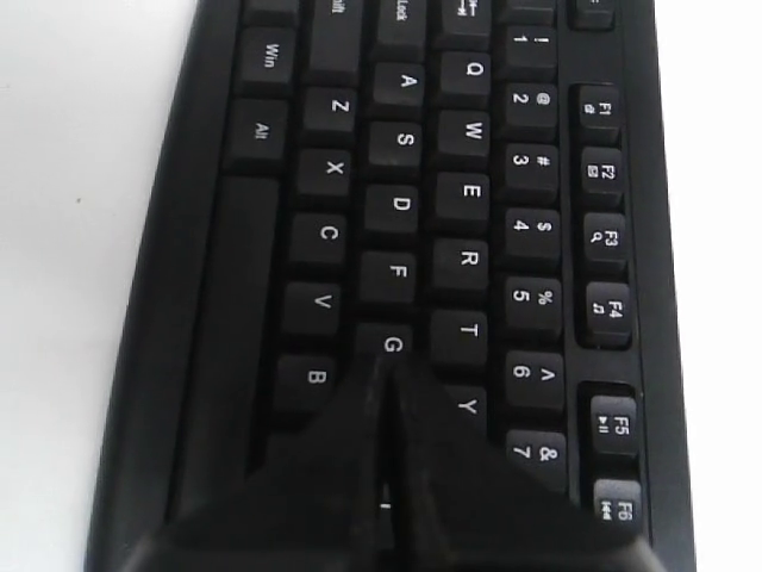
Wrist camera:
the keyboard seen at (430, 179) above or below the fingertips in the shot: above
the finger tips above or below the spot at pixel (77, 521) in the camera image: above
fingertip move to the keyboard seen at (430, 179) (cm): right: 1 / up: 4 / forward: 6
